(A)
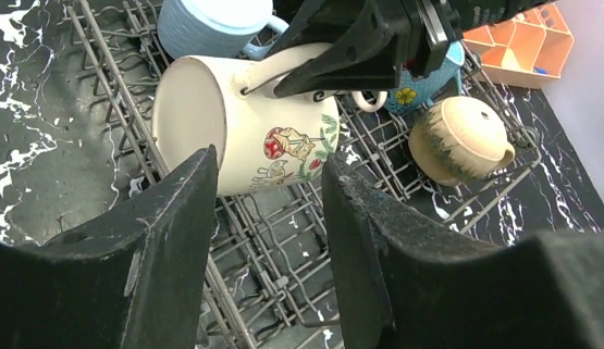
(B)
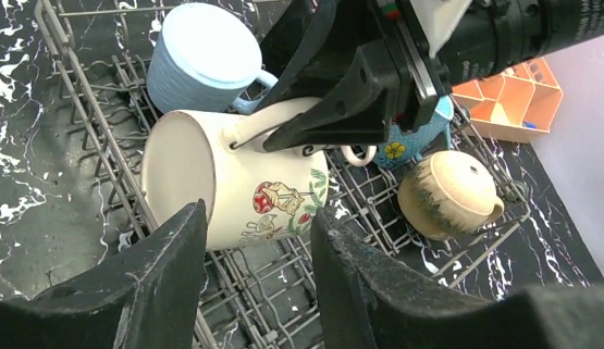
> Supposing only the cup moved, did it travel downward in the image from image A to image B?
Yes.
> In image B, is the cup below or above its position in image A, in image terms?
Below.
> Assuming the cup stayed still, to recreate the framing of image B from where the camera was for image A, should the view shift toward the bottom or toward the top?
Toward the top.
